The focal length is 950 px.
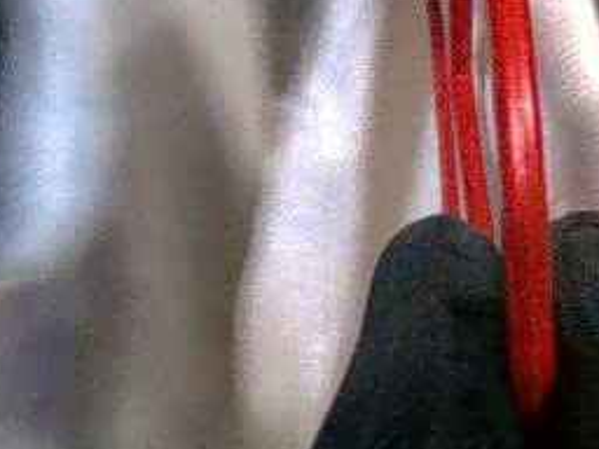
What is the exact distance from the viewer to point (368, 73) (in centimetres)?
15.7

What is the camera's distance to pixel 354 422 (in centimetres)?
6.6

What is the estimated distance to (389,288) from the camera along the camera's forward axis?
80 mm

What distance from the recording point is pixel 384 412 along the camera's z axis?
65 mm

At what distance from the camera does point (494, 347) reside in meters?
0.072
